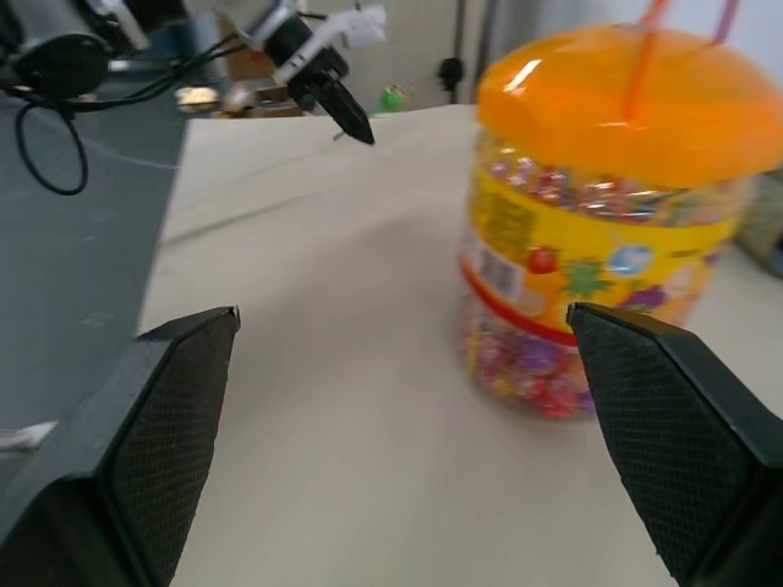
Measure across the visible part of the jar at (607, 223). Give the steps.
True span ≈ 11.8 cm
Edge pixels: (468, 207), (730, 238)
Span in the image = sqrt((730 - 468)^2 + (238 - 207)^2) = 264 px
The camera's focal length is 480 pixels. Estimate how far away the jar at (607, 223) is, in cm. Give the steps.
Depth = focal length * true span / span in the image = 480 * 11.8 / 264 = 21.5 cm
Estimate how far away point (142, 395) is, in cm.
6.3
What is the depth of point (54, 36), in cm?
29.8
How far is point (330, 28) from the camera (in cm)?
41.5
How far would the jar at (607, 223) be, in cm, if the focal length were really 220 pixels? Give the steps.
Depth = focal length * true span / span in the image = 220 * 11.8 / 264 = 9.8 cm
